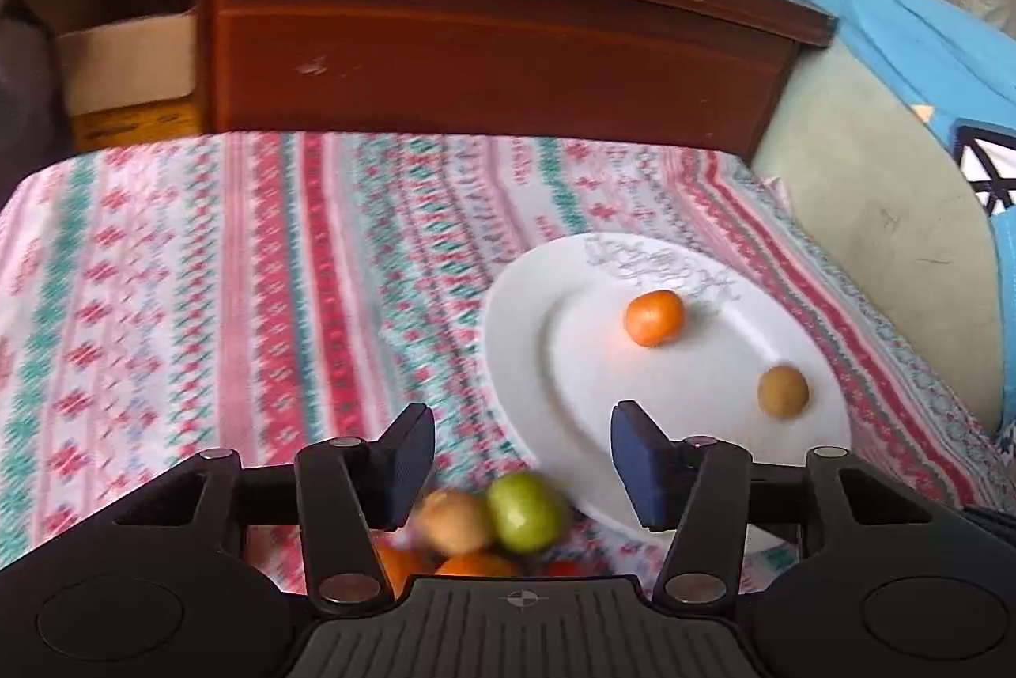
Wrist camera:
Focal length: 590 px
1. Would the robot find the orange located at x=657, y=315 narrow enough for its fingers, which open to 7.3 cm?
A: No B: Yes
B
2. Tell me the move, in the camera's own directions (left/right, up/down, forward/back), that brings the orange located at x=657, y=315 to where the small brown round fruit located at x=784, y=390 is.
A: right 6.5 cm, up 3.9 cm and back 2.0 cm B: left 6.5 cm, down 3.9 cm and back 2.0 cm C: left 6.5 cm, up 3.9 cm and back 2.0 cm D: right 6.5 cm, down 3.9 cm and back 2.0 cm
D
